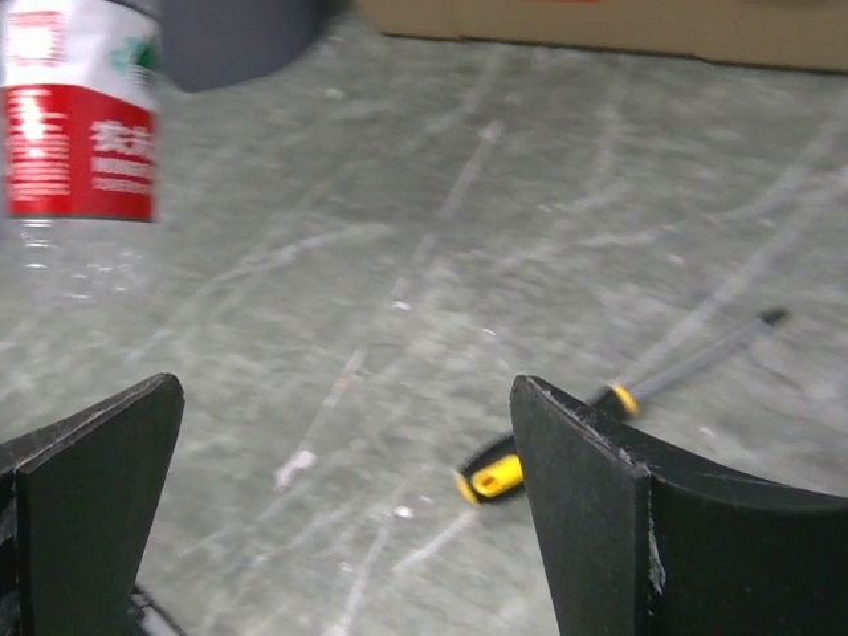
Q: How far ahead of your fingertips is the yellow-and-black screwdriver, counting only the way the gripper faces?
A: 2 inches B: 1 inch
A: A: 2 inches
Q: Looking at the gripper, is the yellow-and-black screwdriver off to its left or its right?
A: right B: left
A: A: right
